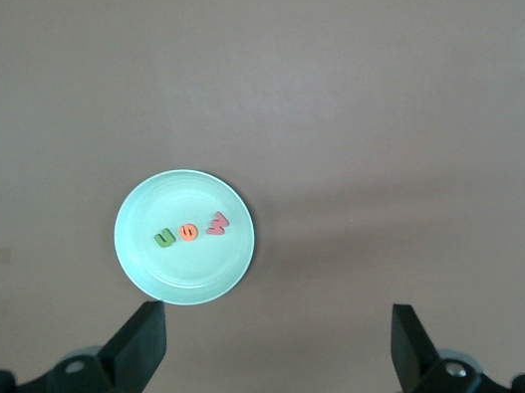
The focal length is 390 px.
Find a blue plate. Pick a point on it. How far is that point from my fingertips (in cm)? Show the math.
Where the fingertips would meet: pixel (281, 311), depth ~ 16.4 cm
Blue plate: pixel (183, 229), depth ~ 56.4 cm
Ahead = object depth - fingertip depth = 56.4 - 16.4 = 40.0 cm
Right of the fingertips ~ -17.0 cm
Down from the fingertips ~ 2.5 cm
Straight-line distance = sqrt(ahead**2 + right**2 + down**2) = sqrt(40.0**2 + (-17.0)**2 + 2.5**2) = 43.5 cm
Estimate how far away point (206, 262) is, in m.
0.572
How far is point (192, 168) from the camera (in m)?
0.566
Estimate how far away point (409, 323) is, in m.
0.128
